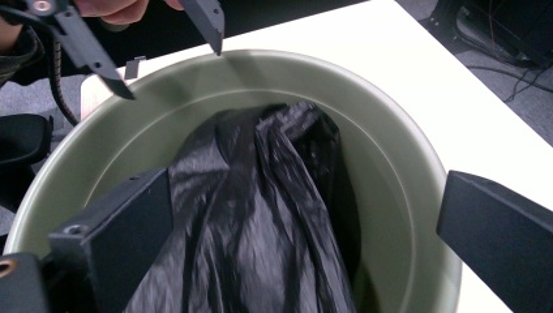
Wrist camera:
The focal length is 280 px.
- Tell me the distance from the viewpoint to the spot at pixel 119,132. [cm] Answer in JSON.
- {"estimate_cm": 18.7}
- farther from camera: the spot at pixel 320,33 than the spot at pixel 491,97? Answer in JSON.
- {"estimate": true}
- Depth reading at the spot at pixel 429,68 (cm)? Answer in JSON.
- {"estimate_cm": 45.4}
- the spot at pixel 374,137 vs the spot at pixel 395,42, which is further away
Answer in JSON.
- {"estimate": "spot at pixel 395,42"}
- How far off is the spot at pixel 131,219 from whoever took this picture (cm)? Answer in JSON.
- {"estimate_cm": 6.4}
